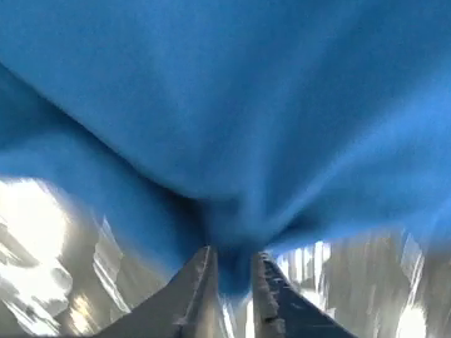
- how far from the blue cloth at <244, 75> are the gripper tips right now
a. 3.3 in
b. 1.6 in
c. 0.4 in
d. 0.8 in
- a.
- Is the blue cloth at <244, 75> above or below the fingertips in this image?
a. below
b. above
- b.
